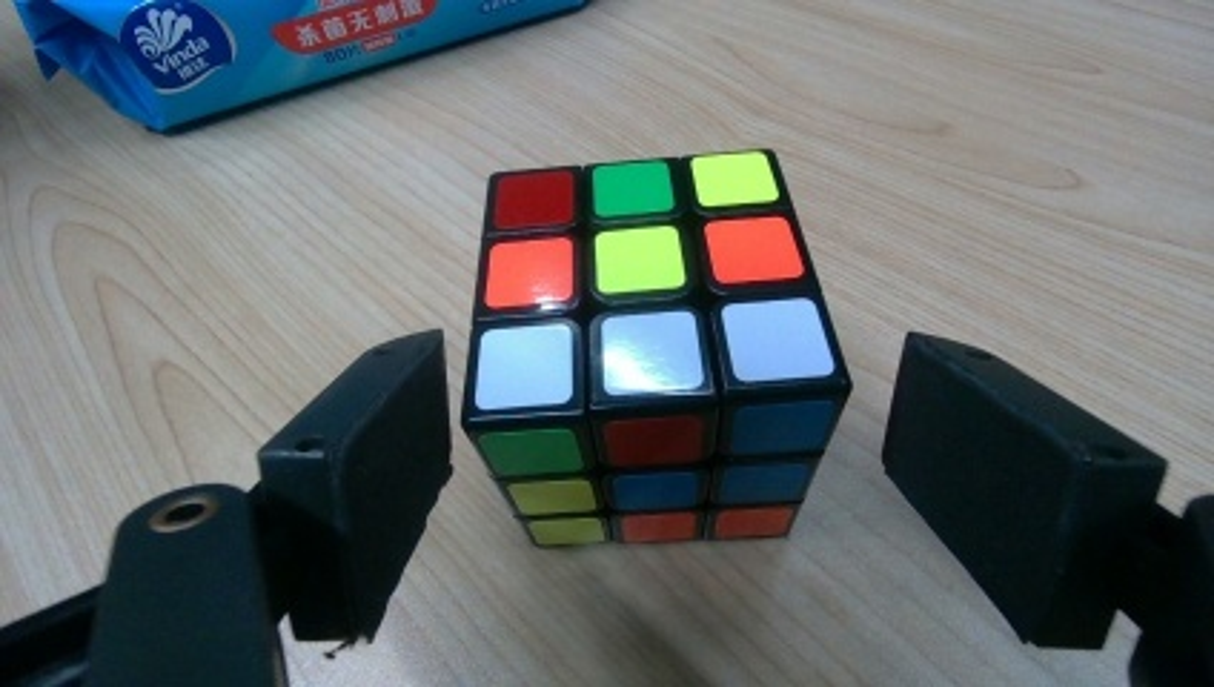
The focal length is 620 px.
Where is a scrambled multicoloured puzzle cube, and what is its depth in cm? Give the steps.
Location: (659, 385)
Edge pixels: (470, 357), (837, 340)
Size in pixels = sqrt((837 - 470)^2 + (357 - 340)^2) = 367 px
Actual size ≈ 4.6 cm
Depth = focal length * actual size / size in pixels = 620 * 4.6 / 367 = 7.8 cm
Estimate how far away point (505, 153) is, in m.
0.216
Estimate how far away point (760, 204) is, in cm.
9.0
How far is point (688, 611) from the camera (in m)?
0.123
